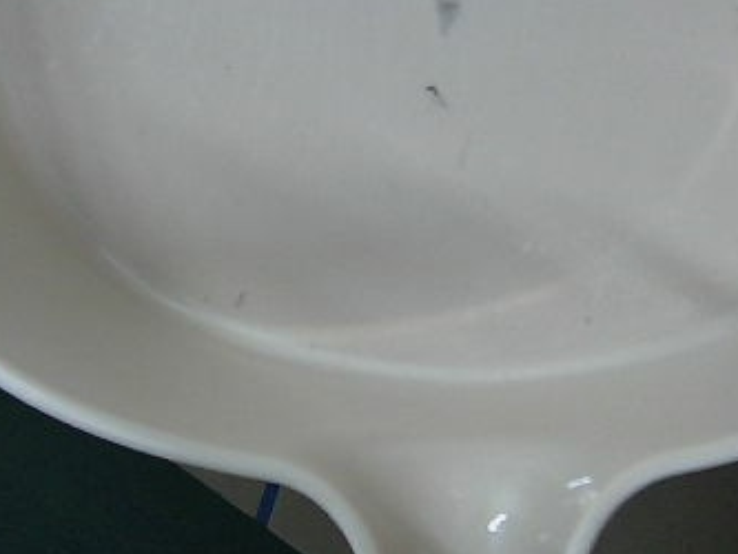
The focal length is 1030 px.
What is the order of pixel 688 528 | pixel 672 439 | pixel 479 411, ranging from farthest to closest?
pixel 688 528
pixel 479 411
pixel 672 439

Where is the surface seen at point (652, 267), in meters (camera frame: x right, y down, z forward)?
(0.051, -0.002, 0.183)

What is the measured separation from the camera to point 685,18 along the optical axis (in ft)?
0.609

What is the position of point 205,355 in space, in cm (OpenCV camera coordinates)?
(-2.9, 1.4, 18.5)

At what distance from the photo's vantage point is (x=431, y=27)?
0.636ft

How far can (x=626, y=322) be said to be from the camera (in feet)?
0.590

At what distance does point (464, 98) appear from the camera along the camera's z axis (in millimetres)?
192

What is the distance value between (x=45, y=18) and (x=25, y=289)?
0.200 feet

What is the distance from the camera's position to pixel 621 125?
0.187 m

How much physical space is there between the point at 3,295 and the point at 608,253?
10.6 centimetres

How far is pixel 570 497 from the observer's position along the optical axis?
0.472 feet

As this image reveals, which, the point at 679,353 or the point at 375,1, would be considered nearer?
the point at 679,353

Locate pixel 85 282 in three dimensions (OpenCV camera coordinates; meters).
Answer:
(-0.052, 0.001, 0.192)

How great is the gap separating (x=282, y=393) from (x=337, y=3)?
0.075m

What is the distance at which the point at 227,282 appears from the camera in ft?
0.645

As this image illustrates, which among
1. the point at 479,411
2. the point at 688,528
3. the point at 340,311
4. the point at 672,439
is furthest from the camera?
the point at 688,528

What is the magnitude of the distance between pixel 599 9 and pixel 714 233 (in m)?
0.046

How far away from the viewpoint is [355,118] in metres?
0.196

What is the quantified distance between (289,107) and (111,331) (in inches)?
2.12

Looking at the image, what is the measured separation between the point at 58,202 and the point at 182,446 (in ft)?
0.225

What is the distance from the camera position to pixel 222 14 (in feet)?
0.665

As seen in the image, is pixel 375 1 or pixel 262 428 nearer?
pixel 262 428

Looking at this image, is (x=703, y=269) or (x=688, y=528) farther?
(x=688, y=528)
